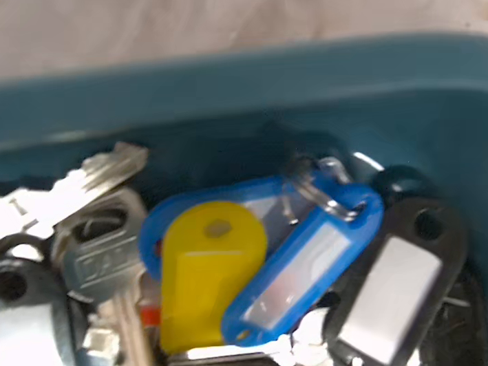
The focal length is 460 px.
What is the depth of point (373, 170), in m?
0.113
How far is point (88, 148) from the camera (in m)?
0.104
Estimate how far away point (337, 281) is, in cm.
12.1
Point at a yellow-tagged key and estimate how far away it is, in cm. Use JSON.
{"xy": [213, 245], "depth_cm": 9.8}
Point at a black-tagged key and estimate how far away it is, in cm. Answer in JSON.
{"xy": [405, 272], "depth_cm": 11.5}
